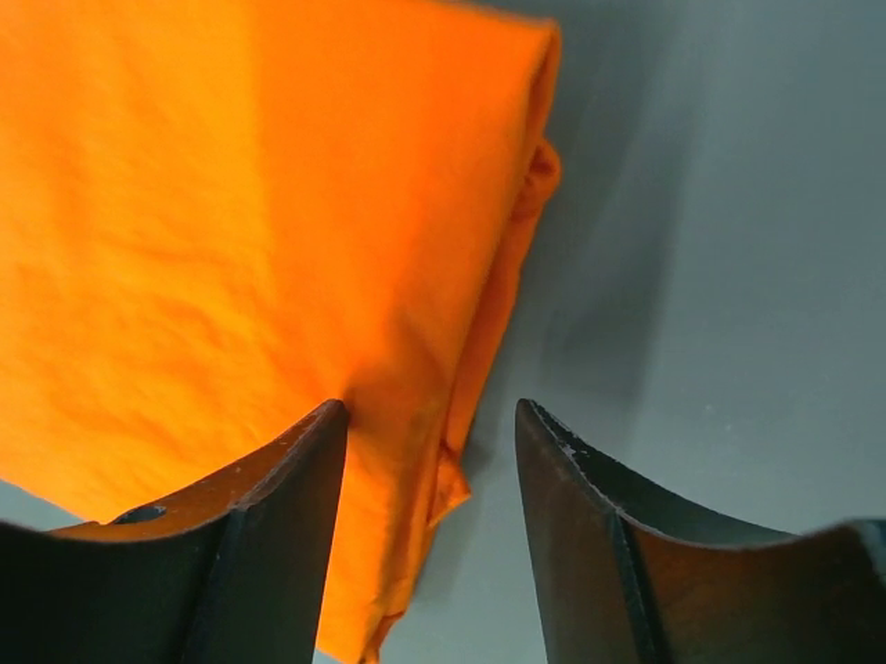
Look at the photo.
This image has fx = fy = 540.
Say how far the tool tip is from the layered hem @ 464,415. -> Around 1.2 centimeters
